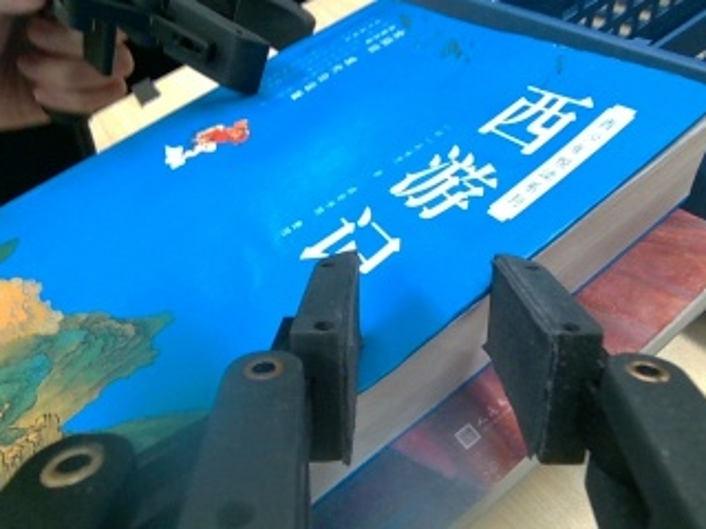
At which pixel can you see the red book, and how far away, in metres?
(678,276), 0.126 metres

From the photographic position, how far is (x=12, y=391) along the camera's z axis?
0.378 ft

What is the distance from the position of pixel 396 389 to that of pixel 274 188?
85mm

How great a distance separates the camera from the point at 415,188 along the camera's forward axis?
0.407ft

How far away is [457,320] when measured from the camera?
0.09m

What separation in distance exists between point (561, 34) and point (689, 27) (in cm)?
4.6

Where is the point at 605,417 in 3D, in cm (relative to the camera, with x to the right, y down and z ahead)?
(3.5, 2.1, 6.4)

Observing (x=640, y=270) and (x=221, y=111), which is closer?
(x=640, y=270)

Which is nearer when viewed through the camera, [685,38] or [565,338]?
[565,338]

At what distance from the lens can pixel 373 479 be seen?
0.10 meters

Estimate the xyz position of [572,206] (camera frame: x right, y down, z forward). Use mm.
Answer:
(45, -12, 96)

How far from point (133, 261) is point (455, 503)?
4.49 inches

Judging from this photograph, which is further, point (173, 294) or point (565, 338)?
point (173, 294)

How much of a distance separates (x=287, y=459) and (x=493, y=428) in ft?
0.25

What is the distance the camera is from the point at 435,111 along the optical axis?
6.02 inches

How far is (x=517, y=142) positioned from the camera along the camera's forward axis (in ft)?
0.40

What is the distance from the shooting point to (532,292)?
0.08m

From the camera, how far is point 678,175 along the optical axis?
0.370 feet
